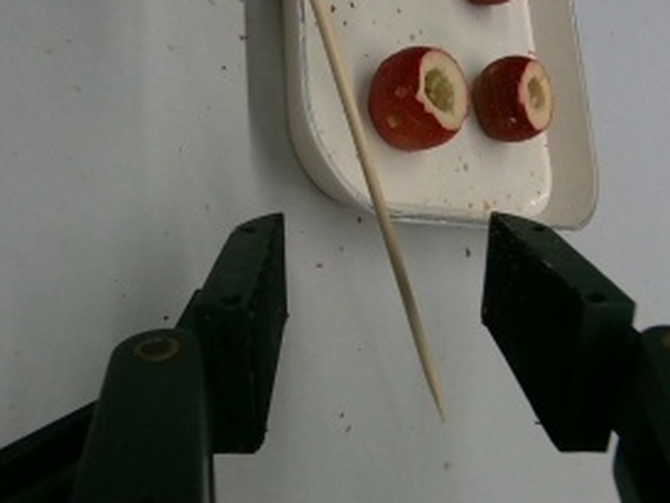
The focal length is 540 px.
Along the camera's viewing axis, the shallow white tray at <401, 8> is 18.4 cm out.
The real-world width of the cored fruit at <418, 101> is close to 3.1 cm.
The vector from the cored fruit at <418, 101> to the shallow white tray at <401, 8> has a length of 5.1 cm.
